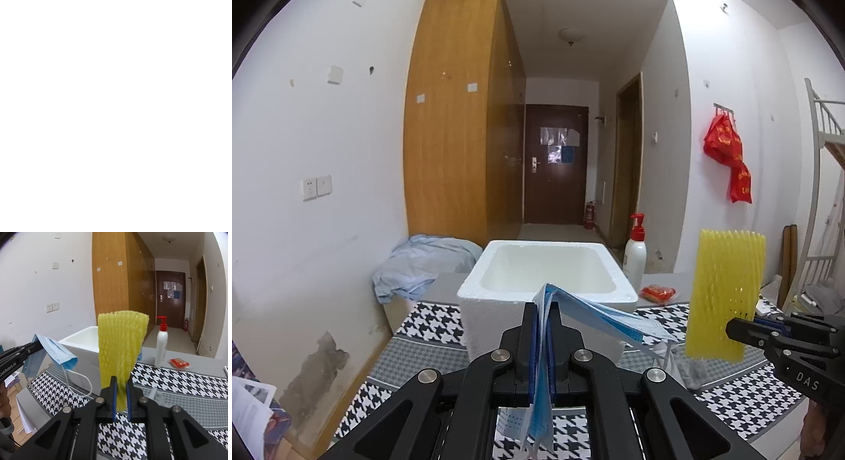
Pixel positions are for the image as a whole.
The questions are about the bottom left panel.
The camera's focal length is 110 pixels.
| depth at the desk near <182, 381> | 12.2 inches. |
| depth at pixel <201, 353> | 58.4 inches. |
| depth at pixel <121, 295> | 54.2 inches. |
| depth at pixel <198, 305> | 72.6 inches. |
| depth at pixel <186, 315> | 116.3 inches. |
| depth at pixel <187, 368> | 14.4 inches. |
